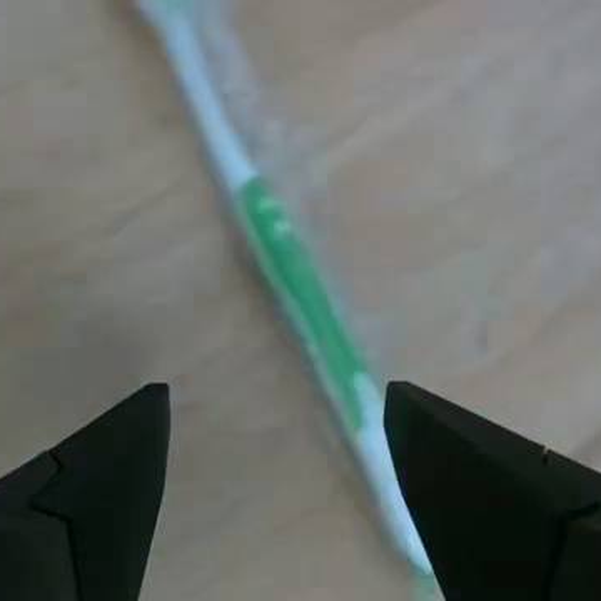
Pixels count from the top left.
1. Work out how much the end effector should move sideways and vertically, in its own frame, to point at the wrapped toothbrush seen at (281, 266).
right 0.3 centimetres, up 2.1 centimetres
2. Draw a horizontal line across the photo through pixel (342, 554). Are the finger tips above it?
yes
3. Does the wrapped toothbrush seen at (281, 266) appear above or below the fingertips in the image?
above
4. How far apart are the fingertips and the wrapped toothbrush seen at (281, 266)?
3.2 centimetres
